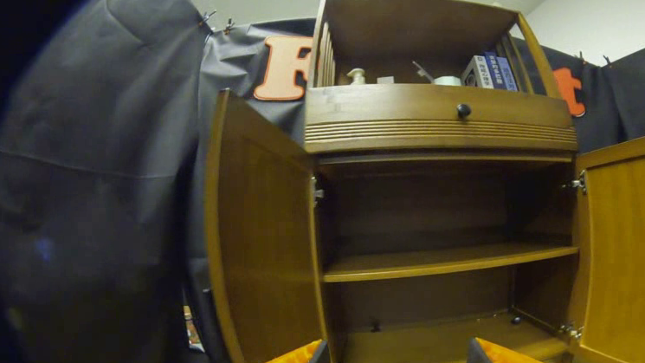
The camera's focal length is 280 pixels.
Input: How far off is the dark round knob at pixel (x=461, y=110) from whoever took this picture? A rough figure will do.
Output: About 417 mm.
